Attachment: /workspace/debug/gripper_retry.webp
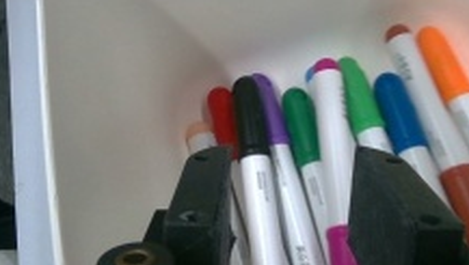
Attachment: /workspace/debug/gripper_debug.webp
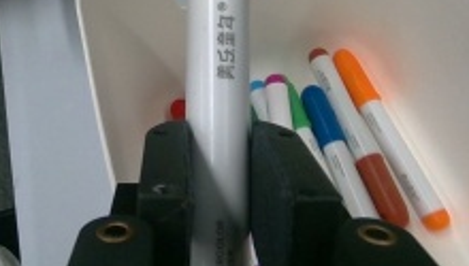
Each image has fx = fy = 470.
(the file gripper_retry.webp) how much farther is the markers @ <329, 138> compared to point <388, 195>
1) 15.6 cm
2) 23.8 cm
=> 1
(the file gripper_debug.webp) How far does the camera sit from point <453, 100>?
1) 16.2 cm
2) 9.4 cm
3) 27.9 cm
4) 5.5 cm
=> 3
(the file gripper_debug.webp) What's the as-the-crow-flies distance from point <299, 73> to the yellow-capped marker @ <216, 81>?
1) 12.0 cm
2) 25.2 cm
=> 2
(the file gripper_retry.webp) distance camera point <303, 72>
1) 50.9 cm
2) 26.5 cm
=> 2
